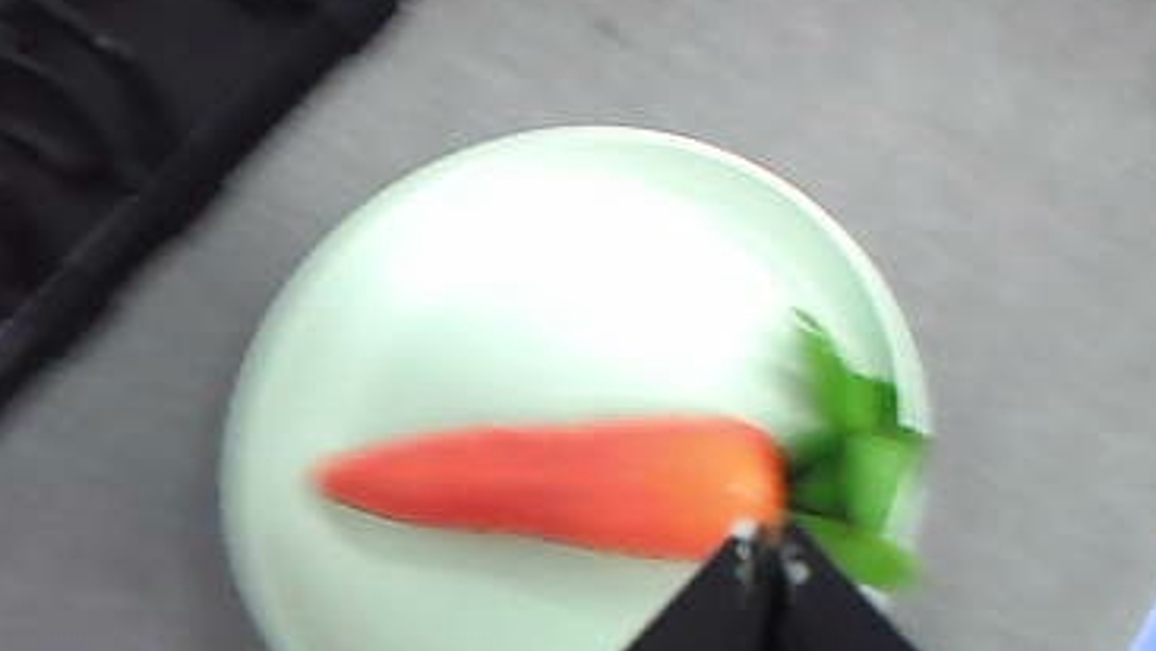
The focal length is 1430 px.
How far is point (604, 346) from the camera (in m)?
0.45
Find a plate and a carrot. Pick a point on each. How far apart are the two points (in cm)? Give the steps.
Plate: at (560, 273), depth ≈ 45.8 cm
Carrot: at (658, 488), depth ≈ 40.2 cm
Gap across the image ≈ 7.0 cm
Depth gap = 45.8 - 40.2 = 5.6 cm
Distance = √(gap across the image² + depth gap²) = √(7.0² + 5.6²) = 9.0 cm
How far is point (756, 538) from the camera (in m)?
0.14
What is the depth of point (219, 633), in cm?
42.5
